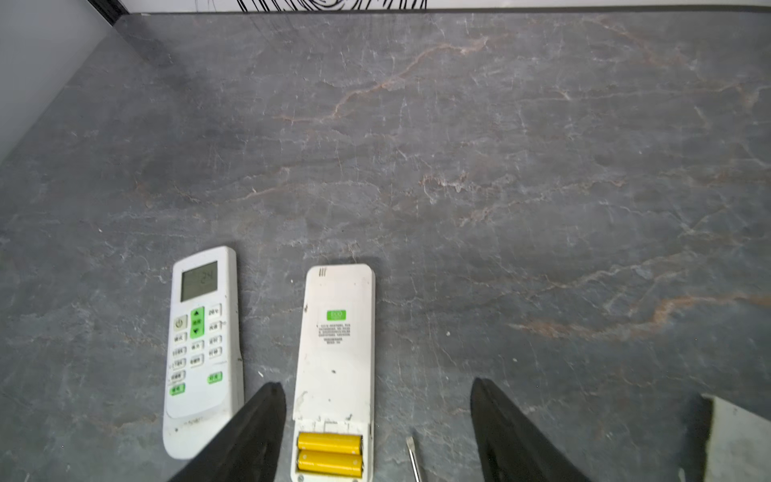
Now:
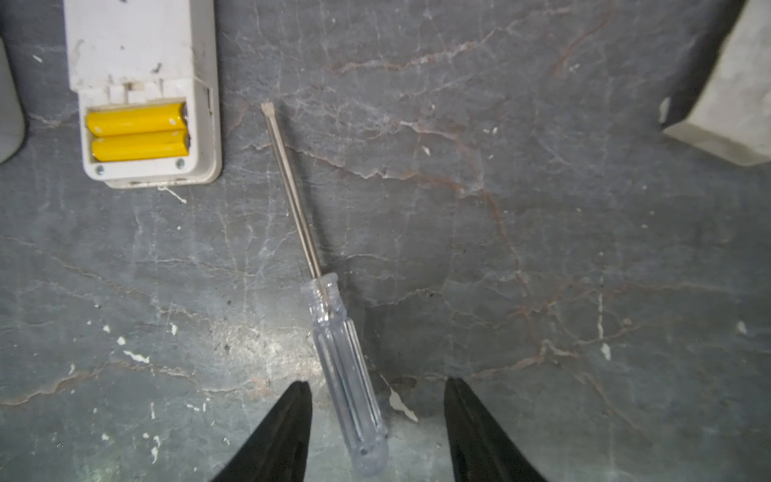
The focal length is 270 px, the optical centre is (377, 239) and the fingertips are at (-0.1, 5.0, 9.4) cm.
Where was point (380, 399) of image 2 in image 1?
out of view
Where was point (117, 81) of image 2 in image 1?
[322, 420]
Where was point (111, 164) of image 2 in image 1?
[309, 475]
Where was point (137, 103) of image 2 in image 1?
[330, 432]
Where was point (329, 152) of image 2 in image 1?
[447, 473]
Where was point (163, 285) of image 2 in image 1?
out of view
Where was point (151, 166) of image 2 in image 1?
[335, 481]
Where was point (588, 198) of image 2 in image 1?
out of view
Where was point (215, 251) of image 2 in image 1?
out of view
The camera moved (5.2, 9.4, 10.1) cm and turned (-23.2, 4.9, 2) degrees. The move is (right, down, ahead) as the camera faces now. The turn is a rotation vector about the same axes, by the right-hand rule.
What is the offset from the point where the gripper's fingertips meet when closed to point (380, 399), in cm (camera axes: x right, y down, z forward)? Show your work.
Match in image 1: out of view, so can't triangulate
Depth by eye ≈ 11.6 cm
Right of the camera ≈ 0.1 cm
Down from the camera ≈ 6.4 cm
Offset = (right, down, depth) - fingertips = (0.1, 6.4, 11.6) - (-0.1, 5.0, 9.4) = (0.2, 1.4, 2.2) cm
Between the fingers? no
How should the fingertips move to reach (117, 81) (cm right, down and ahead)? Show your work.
Match in image 1: (322, 420)
Lens distortion: small, but non-square pixels can throw off triangulation
Depth by eye ≈ 10.7 cm
Right of the camera ≈ -10.3 cm
Down from the camera ≈ -5.9 cm
Offset = (right, down, depth) - fingertips = (-10.3, -5.9, 10.7) - (-0.1, 5.0, 9.4) = (-10.2, -10.9, 1.3) cm
Between the fingers? no
